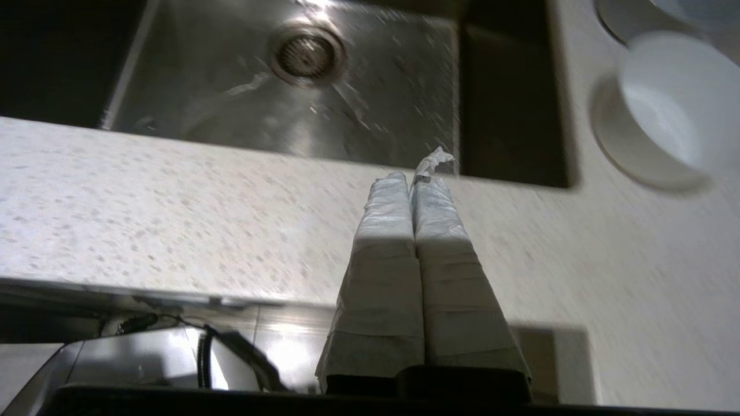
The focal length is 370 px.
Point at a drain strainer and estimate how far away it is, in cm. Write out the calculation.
Position in the image: (307, 58)
Opposite edges: (271, 56), (343, 56)
Apparent size = 343 - 271 = 72 px
Actual size ≈ 10.8 cm
Depth = focal length * actual size / apparent size = 370 * 10.8 / 72 = 55.5 cm
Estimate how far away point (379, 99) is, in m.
0.55
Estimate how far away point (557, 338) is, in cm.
24.1
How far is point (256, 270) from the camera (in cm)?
23.5
